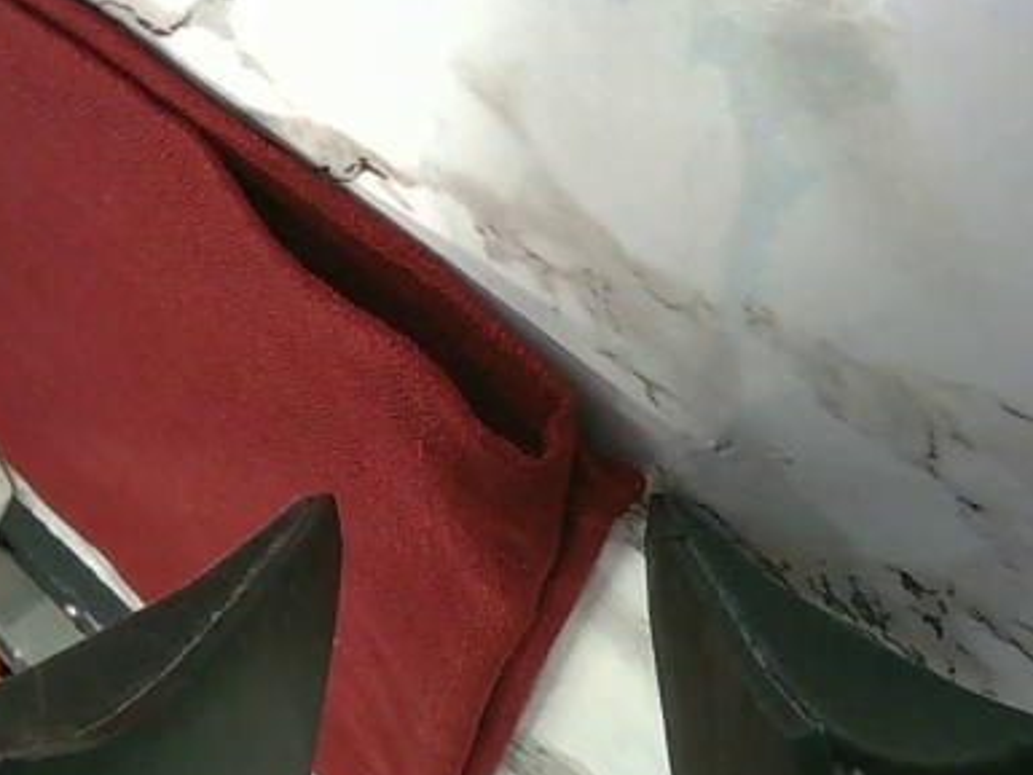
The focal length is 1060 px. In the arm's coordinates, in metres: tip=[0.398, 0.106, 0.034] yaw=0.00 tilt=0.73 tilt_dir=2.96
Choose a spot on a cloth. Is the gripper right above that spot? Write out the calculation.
Cloth: pixel (151, 349)
Spot straight below the gripper: (534, 481)
Error right in the image ≈ -0.118 m
Error up in the image ≈ -0.043 m (measured parallel to the ground, though from here the point appears above the landing spot)
Image right, in the arm's axes = (cos(yaw), sin(yaw)) = (cos(0.00), sin(0.00)) = (1.000, 0.000)
Image up, in the arm's axes = (-sin(yaw), cos(yaw)) = (0.000, 1.000)
Move = error right × image right + error up × image up = -0.118 × (1.000, 0.000) + (-0.043) × (0.000, 1.000) = (-0.118, -0.043) m
Target = tip + move = (0.398, 0.106) + (-0.118, -0.043) = (0.280, 0.063) m
Distance to move = √((-0.118)² + (-0.043)²) = 0.126 m
Lined up (within 0.02 m)? 0.126 ≥ 0.02, so no
